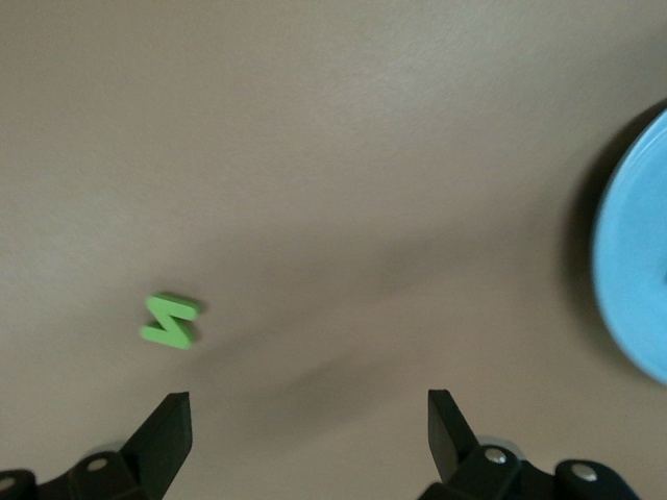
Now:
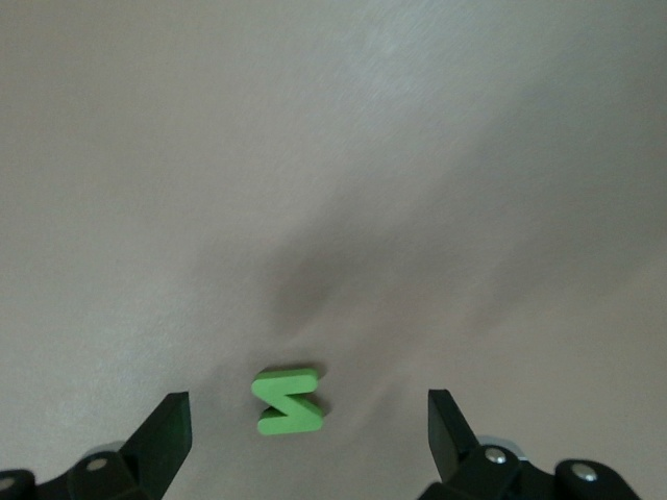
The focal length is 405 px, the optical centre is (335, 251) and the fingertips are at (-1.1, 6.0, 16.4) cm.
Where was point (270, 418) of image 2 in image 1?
[152, 327]
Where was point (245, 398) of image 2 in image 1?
[139, 305]
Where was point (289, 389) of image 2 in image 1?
[174, 312]
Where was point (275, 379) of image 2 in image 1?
[166, 301]
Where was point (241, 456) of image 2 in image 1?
[120, 348]
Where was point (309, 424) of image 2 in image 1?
[179, 342]
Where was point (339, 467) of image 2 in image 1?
[191, 381]
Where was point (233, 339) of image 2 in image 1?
[147, 261]
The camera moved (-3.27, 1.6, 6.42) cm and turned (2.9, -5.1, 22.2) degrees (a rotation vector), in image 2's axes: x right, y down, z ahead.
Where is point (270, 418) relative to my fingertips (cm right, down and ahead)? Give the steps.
Same point in image 1: (152, 327)
Lens distortion: small
Without the rotation = (152, 327) rotated by (-2.9, 5.1, -22.2) degrees = (235, 401)
Disparity in x = 235 − 270 = -35 px
Pixels from centre = 235 − 335 = -100 px
Depth = (focal length × move right − pixels from centre × move ahead) / disparity = (405 × (-3.27) − (-100) × 6.42) / (-35) = (-1324.35 − (-642)) / (-35) = -682.35 / (-35) = 19.5 cm
Right of the camera = (x − centre x) × depth / focal length = (270 − 335) × 19.5 / 405 = -3.1 cm
Down from the camera = (y − centre y) × depth / focal length = (418 − 251) × 19.5 / 405 = 8.0 cm
From the fingertips = (right, down, depth) − fingertips = (-3.1, 8.0, 19.5) − (-1.1, 6.0, 16.4) = (-2.0, 2.0, 3.1) cm
Would closing now pinch that exact spot? no
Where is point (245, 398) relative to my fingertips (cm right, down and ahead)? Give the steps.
Same point in image 1: (139, 305)
Lens distortion: small
Without the rotation = (139, 305) rotated by (-2.9, 5.1, -22.2) degrees = (216, 385)
Disparity in x = 216 − 245 = -29 px
Pixels from centre = 216 − 335 = -119 px
Depth = (focal length × move right − pixels from centre × move ahead) / disparity = (405 × (-3.27) − (-119) × 6.42) / (-29) = (-1324.35 − (-763.98)) / (-29) = -560.37 / (-29) = 19.3 cm
Right of the camera = (x − centre x) × depth / focal length = (245 − 335) × 19.3 / 405 = -4.3 cm
Down from the camera = (y − centre y) × depth / focal length = (398 − 251) × 19.3 / 405 = 7.0 cm
From the fingertips = (right, down, depth) − fingertips = (-4.3, 7.0, 19.3) − (-1.1, 6.0, 16.4) = (-3.2, 1.0, 2.9) cm
Would closing now pinch that exact spot? no
